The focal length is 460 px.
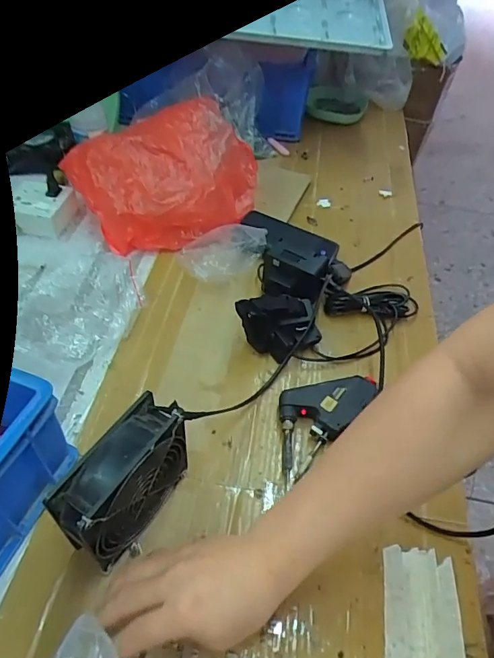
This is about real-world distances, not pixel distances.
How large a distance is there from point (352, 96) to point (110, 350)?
92.6cm

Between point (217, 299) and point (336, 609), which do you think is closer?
point (336, 609)

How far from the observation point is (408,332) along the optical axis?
629 millimetres

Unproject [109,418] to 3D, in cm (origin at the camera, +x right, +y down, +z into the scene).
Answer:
(-15.4, 10.1, 51.1)

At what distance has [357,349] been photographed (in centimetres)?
59.6

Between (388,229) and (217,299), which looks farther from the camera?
(388,229)

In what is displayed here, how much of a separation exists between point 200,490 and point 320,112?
93.5 centimetres

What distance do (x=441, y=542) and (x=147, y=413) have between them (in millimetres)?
310

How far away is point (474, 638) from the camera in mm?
396

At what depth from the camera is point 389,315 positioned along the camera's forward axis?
62.4 centimetres

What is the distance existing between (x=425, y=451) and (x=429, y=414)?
1.03 inches

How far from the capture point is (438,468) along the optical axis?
31.5 centimetres

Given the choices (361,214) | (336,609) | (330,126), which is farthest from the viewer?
(330,126)

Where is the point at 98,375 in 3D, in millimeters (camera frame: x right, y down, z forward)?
(-181, 56, 555)

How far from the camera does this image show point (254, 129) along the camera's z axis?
0.96m

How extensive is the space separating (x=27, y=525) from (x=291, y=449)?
0.27m

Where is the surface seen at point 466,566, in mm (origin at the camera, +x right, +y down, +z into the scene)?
(209, 227, 434)

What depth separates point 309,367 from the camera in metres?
0.58

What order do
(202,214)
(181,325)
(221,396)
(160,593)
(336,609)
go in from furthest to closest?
(202,214), (181,325), (221,396), (336,609), (160,593)

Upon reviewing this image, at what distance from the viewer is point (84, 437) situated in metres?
0.49

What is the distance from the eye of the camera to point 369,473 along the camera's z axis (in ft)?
1.05

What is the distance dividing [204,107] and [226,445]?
53.5 cm

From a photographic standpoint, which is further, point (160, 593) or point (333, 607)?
point (333, 607)
